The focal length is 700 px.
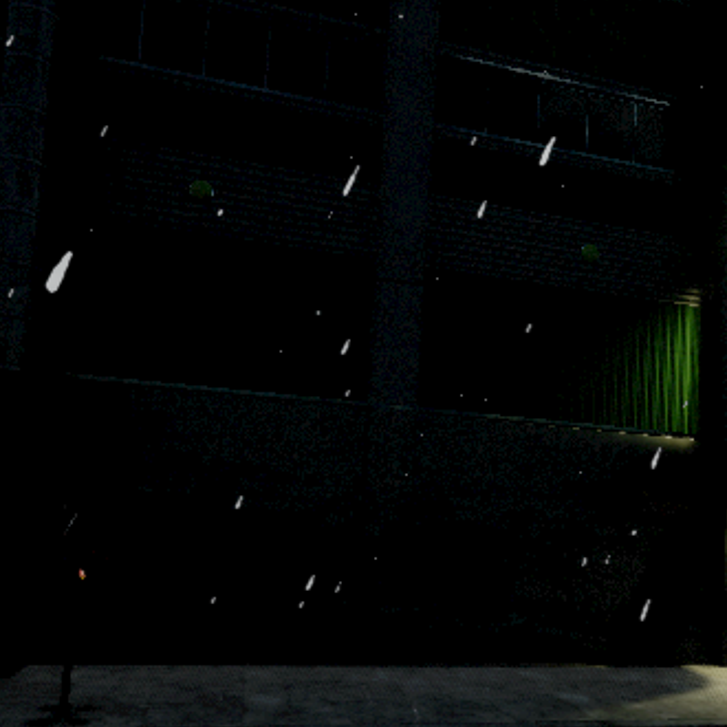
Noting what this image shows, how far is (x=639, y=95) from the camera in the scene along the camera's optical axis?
53.7ft

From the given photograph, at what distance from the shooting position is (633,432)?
575 inches

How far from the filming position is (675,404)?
1499cm

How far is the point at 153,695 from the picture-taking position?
10.0 metres

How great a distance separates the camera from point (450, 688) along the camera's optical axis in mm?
10979

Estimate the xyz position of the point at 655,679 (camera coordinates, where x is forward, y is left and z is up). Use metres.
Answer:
(12.18, -5.57, -6.02)

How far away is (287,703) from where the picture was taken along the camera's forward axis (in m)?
9.74

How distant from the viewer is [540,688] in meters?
11.2

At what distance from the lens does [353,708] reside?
378 inches

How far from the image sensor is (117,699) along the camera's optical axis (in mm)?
9731
